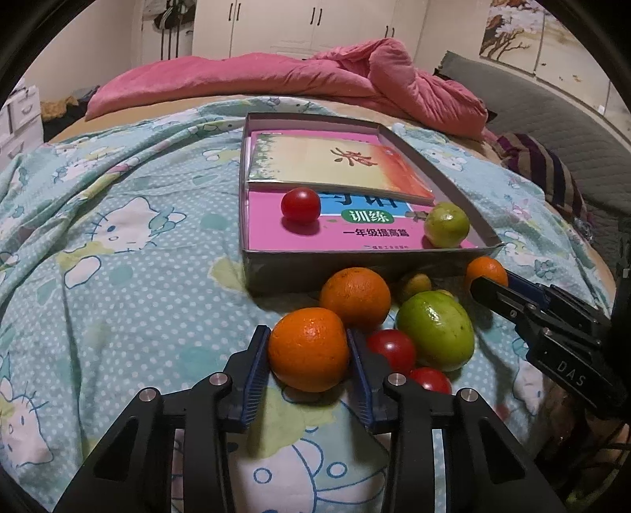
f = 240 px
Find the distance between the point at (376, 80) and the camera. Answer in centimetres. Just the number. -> 60.6
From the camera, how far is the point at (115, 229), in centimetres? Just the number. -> 16.1
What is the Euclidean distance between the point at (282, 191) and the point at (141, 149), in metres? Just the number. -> 0.209
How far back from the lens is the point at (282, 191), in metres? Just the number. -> 0.222
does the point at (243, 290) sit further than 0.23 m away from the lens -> no
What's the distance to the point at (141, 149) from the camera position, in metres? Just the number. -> 0.232
